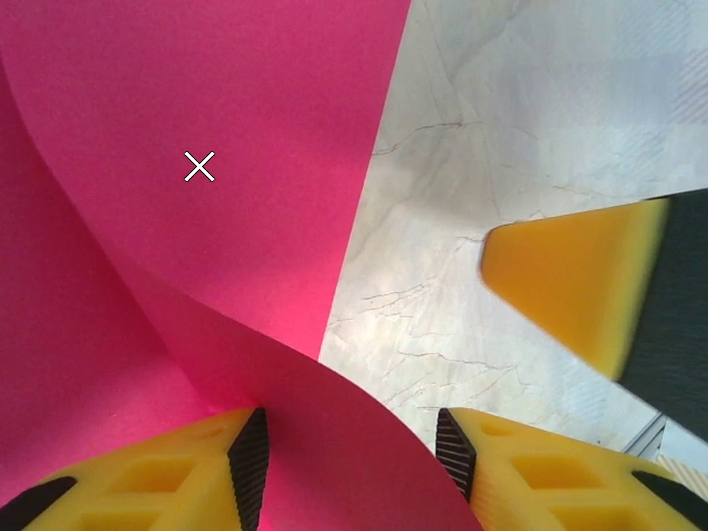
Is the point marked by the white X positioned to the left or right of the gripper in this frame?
left
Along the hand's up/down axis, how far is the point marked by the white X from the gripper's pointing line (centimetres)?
4.9 cm up
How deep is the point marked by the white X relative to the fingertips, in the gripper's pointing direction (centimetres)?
3.5 cm
